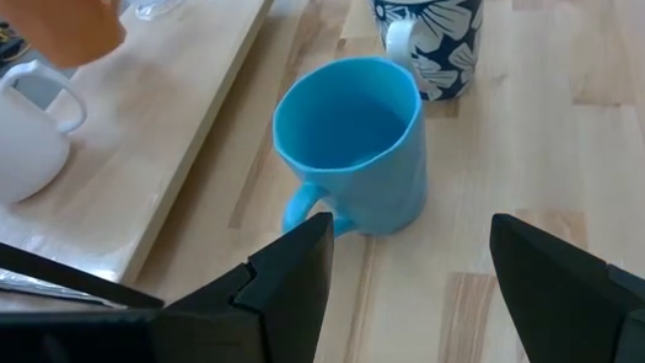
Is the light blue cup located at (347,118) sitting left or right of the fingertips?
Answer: left
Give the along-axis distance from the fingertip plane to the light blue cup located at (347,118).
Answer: 180 millimetres
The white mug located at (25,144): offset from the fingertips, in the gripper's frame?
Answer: 277 millimetres to the left; 35 millimetres down; 186 millimetres forward
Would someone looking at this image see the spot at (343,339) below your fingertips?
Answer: yes
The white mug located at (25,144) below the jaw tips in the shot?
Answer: no
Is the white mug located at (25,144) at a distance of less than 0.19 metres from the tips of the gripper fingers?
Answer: no
